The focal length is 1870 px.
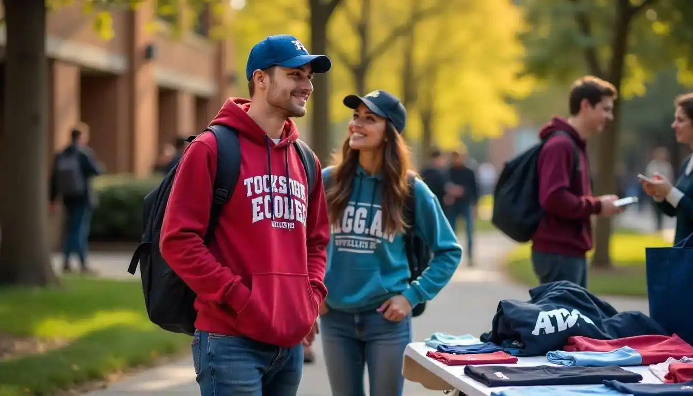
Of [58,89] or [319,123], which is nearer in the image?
[319,123]

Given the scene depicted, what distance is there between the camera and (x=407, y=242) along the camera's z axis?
9837mm

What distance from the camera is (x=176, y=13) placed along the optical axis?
27.9 metres

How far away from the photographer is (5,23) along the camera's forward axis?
2160cm

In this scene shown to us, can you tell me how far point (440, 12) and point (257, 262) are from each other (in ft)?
145

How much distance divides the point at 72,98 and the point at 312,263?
31.2 meters

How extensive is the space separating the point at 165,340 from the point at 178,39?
16.1m

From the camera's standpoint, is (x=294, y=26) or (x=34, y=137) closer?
(x=34, y=137)

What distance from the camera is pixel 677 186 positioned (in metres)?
11.9

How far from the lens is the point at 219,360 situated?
691 cm

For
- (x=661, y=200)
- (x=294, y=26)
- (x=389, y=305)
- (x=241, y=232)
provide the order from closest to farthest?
(x=241, y=232) < (x=389, y=305) < (x=661, y=200) < (x=294, y=26)

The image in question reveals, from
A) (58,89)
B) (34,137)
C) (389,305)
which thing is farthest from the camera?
(58,89)

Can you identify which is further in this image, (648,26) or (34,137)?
(648,26)

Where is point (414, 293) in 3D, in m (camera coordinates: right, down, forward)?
(0.34, 0.48, 9.34)

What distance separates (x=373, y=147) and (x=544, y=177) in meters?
2.58

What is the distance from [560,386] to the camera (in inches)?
289

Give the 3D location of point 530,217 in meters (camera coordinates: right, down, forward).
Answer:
(1.19, 0.13, 12.14)

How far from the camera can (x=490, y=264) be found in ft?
113

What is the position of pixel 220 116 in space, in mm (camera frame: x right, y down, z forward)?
(-487, -317, 7249)

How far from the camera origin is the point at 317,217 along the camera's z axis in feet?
25.8

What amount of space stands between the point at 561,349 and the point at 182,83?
44914 millimetres

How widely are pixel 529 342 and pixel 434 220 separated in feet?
4.24

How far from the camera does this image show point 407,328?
31.3 feet
